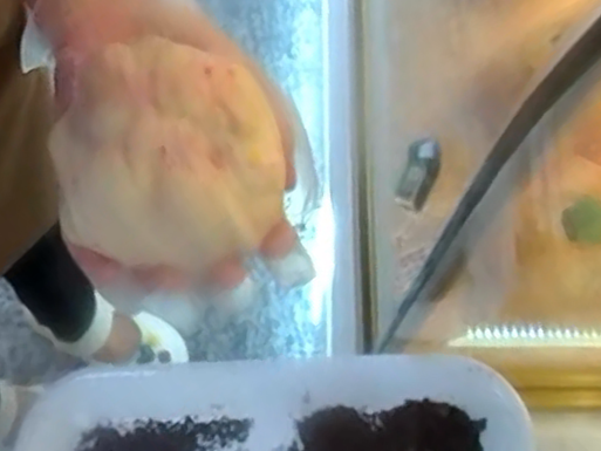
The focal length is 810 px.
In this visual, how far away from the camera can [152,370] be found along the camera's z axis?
47.7 cm

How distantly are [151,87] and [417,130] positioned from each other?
0.463 metres

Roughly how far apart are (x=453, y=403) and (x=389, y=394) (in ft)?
0.121

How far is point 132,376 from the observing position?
477mm

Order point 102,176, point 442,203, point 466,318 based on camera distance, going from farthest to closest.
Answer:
point 442,203 > point 466,318 > point 102,176

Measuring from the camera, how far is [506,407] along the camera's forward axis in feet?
1.519

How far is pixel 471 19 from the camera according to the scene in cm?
73.6

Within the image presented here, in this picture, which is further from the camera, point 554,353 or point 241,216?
point 554,353

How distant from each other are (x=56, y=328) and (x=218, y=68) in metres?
0.867

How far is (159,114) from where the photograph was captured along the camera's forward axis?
1.007 ft

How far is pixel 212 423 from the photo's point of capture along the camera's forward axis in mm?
470

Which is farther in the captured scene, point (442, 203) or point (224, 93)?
point (442, 203)

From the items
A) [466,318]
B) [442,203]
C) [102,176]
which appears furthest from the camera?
[442,203]

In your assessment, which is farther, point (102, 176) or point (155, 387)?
point (155, 387)

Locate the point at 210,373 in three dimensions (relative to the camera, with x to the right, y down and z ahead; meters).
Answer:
(-0.053, 0.087, 0.477)

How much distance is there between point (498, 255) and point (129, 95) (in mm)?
351

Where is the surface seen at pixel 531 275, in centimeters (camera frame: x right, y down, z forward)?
(16.2, 3.5, 57.5)

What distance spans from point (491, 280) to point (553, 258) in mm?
49

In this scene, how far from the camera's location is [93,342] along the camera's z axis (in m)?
1.218

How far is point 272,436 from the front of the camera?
0.469 meters

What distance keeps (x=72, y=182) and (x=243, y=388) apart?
20.7 cm

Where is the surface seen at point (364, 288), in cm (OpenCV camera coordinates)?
(5.1, 5.0, 64.1)

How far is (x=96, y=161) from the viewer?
0.303 metres
